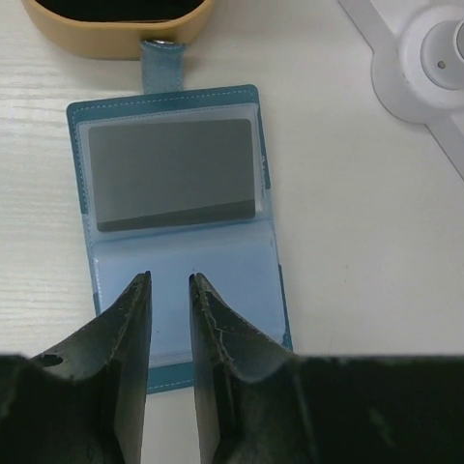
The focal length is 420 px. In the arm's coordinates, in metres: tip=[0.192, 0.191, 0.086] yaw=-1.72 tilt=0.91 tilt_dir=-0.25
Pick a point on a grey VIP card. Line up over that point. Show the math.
Grey VIP card: pixel (171, 168)
Going straight down, the gripper lands at: (151, 266)
Offset right in the image ≈ 0.008 m
Offset up in the image ≈ 0.052 m
Image right, in the arm's axes = (cos(yaw), sin(yaw)) = (cos(-1.72), sin(-1.72)) = (-0.149, -0.989)
Image up, in the arm's axes = (-sin(yaw), cos(yaw)) = (0.989, -0.149)
Move = offset right · image right + offset up · image up = 0.008 · (-0.149, -0.989) + 0.052 · (0.989, -0.149) = (0.050, -0.016) m
New position = tip + move = (0.192, 0.191) + (0.050, -0.016) = (0.242, 0.175) m
Length of the move = √(0.050² + (-0.016)²) = 0.052 m
Lined up to begin with (within 0.02 m)? 0.052 ≥ 0.02, so no
